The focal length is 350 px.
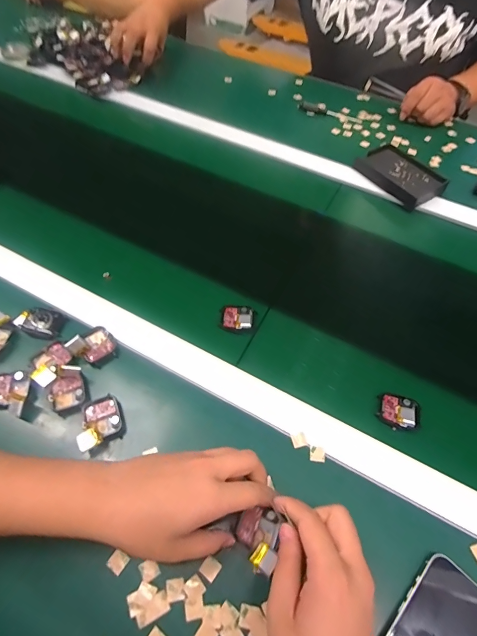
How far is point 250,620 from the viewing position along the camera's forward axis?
29.7 centimetres

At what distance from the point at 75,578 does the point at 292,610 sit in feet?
0.629

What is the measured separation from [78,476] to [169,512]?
81 millimetres

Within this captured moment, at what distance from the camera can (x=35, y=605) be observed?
0.295 metres

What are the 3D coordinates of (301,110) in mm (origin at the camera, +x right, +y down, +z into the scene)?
(132, -433, 737)

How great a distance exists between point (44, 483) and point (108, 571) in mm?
101

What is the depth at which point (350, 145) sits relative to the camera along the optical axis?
69.5 cm

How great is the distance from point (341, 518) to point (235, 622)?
0.130 meters

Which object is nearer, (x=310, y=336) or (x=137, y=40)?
(x=310, y=336)

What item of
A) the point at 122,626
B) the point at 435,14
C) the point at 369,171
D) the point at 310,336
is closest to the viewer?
the point at 122,626

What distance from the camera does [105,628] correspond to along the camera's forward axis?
29.2 cm

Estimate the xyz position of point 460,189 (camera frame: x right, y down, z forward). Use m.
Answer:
(0.386, -0.224, 0.615)

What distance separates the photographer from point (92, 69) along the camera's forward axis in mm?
737

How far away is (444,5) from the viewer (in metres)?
0.681

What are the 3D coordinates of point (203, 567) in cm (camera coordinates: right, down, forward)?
(-3.1, 22.3, 31.6)

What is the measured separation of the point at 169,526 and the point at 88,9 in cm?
132.6

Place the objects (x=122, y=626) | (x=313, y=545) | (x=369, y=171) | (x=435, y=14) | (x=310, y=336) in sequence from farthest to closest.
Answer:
(x=435, y=14)
(x=369, y=171)
(x=310, y=336)
(x=122, y=626)
(x=313, y=545)

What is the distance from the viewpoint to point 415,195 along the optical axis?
585 mm

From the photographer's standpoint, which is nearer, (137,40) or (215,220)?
(137,40)

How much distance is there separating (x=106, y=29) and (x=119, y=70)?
15.1cm

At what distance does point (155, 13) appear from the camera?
2.326ft

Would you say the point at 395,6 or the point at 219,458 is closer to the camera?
the point at 219,458

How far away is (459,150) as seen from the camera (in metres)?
0.694
